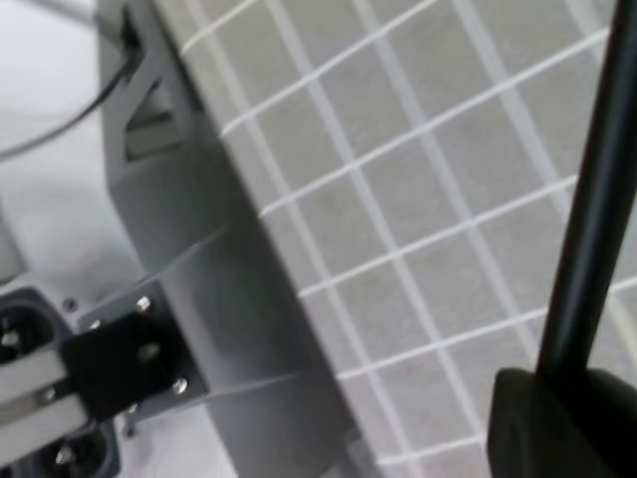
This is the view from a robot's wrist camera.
### How far is the grey box at 189,260 from where the picture was taken? Answer in mm.
328

### How far is point 207,87 from where the picture was taken? Answer in mm.
263

### How far is point 245,274 from where the picture was taken? Answer in mm.
394

### How far is point 370,449 from where the picture was taken? Answer in mm.
284

### How far is point 353,362 from where the picture was taken? Answer in mm.
278

### How far is point 74,206 from where the picture was taken? Answer in mm.
362

